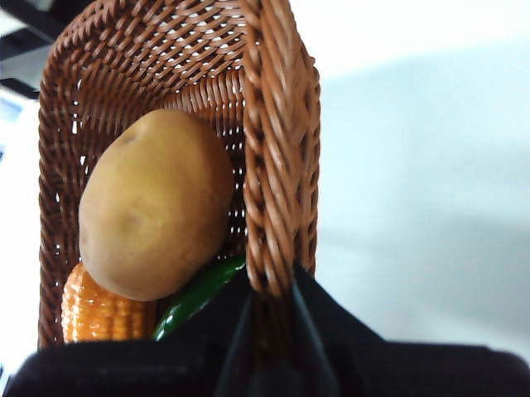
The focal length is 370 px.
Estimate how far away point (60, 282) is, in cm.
22.2
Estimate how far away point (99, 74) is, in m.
0.24
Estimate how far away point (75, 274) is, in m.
0.19
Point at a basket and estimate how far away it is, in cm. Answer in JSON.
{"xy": [228, 62], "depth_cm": 21.1}
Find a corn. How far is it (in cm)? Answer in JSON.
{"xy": [96, 314], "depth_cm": 18.0}
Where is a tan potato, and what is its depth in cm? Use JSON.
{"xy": [157, 198], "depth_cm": 15.5}
